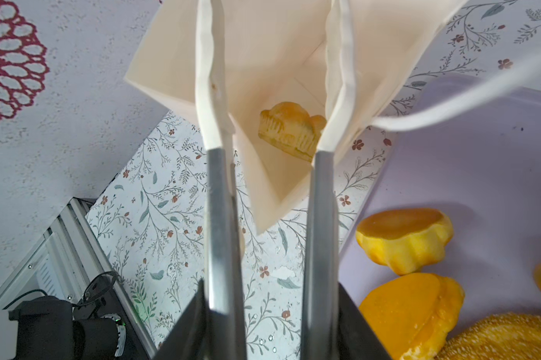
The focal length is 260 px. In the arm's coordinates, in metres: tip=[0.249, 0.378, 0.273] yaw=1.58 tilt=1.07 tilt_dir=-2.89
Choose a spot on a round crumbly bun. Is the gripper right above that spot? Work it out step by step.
Round crumbly bun: pixel (516, 350)
Where the gripper would land: (269, 296)
Offset right in the picture ≈ 0.118 m
Offset up in the picture ≈ -0.028 m
Picture right, in the arm's axes = (cos(yaw), sin(yaw)) = (cos(1.58), sin(1.58)) = (-0.009, 1.000)
Picture up, in the arm's axes = (-sin(yaw), cos(yaw)) = (-1.000, -0.009)
Move = offset right × picture right + offset up × picture up = 0.118 × (-0.009, 1.000) + (-0.028) × (-1.000, -0.009) = (0.027, 0.118) m
Goal = tip + move = (0.249, 0.378) + (0.027, 0.118) = (0.276, 0.496) m
Distance to move = √(0.027² + 0.118²) = 0.121 m
Lined up (within 0.02 m)? 0.121 ≥ 0.02, so no
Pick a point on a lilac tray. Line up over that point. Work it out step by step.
Lilac tray: pixel (488, 167)
Where the gripper would land: (269, 296)
Offset right in the picture ≈ 0.166 m
Offset up in the picture ≈ 0.131 m
Picture right, in the arm's axes = (cos(yaw), sin(yaw)) = (cos(1.58), sin(1.58)) = (-0.009, 1.000)
Picture up, in the arm's axes = (-sin(yaw), cos(yaw)) = (-1.000, -0.009)
Move = offset right × picture right + offset up × picture up = 0.166 × (-0.009, 1.000) + 0.131 × (-1.000, -0.009) = (-0.132, 0.165) m
Goal = tip + move = (0.249, 0.378) + (-0.132, 0.165) = (0.117, 0.543) m
Distance to move = √((-0.132)² + 0.165²) = 0.211 m
Lined up to begin with (within 0.02 m)? 0.211 ≥ 0.02, so no
